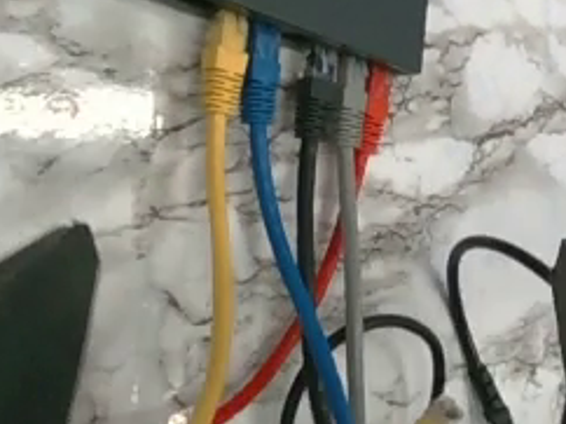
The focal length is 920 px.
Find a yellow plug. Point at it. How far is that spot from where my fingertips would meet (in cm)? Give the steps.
Where the fingertips would meet: at (322, 265), depth: about 14.9 cm
Yellow plug: at (223, 62), depth: about 30.2 cm
Forward = object depth - fingertip depth = 30.2 - 14.9 = 15.3 cm
Right of the fingertips: about -3.9 cm
Down from the fingertips: about -4.7 cm
Straight-line distance = sqrt(forward^2 + right^2 + down^2) = sqrt(15.3^2 + (-3.9)^2 + (-4.7)^2) = 16.5 cm
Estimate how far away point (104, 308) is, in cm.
28.6
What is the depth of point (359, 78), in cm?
34.7
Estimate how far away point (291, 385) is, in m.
0.34
